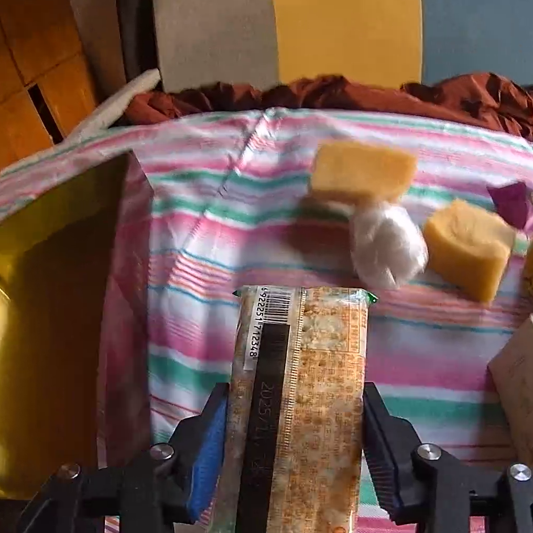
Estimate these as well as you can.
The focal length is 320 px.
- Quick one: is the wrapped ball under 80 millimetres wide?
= Yes.
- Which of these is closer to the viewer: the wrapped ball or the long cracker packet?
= long cracker packet
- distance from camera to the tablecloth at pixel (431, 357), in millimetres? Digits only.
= 166
